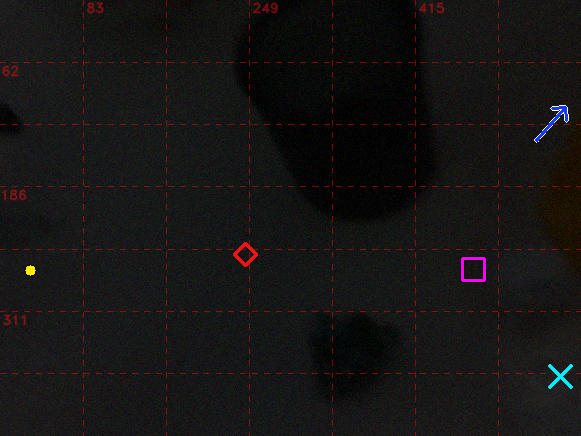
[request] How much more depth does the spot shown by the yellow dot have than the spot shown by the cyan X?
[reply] The gap is 11.1 cm.
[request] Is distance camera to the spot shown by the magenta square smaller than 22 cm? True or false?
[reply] false
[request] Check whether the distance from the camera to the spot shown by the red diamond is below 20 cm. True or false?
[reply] false
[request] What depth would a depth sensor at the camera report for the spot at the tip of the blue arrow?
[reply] About 36.7 cm from the camera.
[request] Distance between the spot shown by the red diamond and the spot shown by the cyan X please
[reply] Straight line: 16.6 cm.
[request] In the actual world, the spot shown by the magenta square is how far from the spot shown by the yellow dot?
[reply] My estimate is 25.2 cm.
